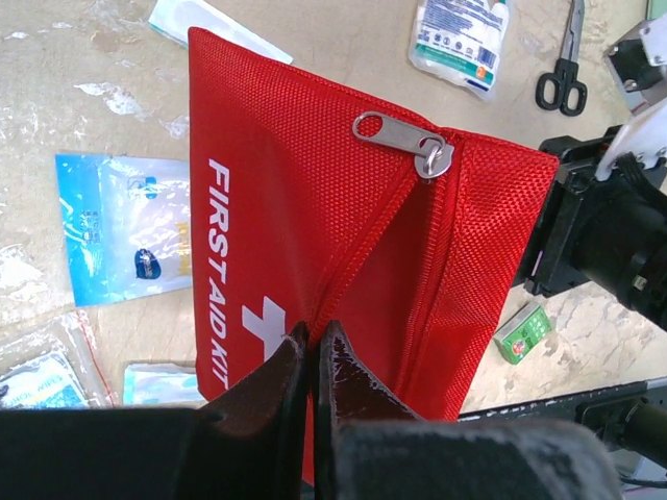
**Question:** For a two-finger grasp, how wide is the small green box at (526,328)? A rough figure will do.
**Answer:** 4 centimetres.

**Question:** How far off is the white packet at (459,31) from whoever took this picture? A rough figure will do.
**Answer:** 35 centimetres.

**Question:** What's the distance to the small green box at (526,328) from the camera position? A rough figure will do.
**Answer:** 44 centimetres.

